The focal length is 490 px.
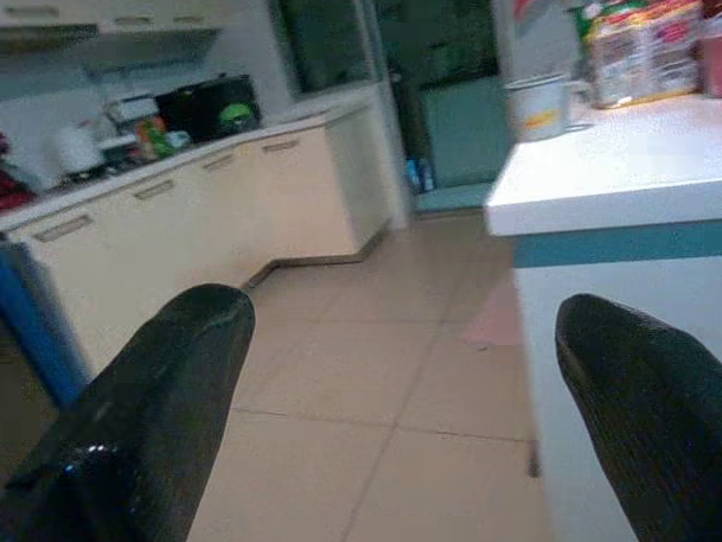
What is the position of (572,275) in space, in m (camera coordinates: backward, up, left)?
(-0.478, -0.005, -0.210)

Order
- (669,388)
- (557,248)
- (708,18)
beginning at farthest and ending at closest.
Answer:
(708,18), (557,248), (669,388)

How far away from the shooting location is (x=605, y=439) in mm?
82

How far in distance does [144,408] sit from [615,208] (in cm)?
44.4

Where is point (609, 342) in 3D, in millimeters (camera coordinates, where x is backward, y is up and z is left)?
(-82, -12, -43)

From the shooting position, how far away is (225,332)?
3.38 inches

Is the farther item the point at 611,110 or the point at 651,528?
the point at 611,110

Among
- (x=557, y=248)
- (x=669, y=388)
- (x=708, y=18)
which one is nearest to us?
(x=669, y=388)

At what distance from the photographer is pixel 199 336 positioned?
76mm

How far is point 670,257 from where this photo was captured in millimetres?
435

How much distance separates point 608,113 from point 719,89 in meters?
0.14

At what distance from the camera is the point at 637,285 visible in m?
0.46

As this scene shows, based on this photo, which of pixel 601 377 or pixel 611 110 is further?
pixel 611 110

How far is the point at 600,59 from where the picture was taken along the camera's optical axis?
72.4 centimetres

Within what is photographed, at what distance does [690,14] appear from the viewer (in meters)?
0.67

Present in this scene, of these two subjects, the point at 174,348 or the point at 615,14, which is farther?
the point at 615,14

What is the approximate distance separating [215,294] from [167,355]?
0.069ft

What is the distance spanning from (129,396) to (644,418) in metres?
0.07

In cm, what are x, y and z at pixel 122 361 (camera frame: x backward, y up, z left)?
(-6.9, -1.3, 3.4)

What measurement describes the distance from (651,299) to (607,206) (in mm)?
111

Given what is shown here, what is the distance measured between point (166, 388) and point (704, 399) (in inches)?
2.80

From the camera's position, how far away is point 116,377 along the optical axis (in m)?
0.07

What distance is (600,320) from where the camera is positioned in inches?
3.45
